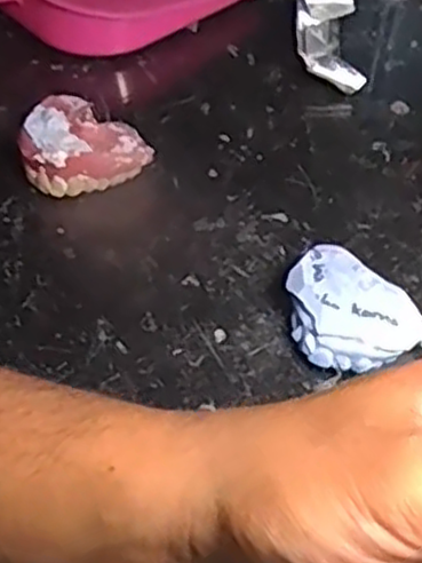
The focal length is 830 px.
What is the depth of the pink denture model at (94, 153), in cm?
41.7
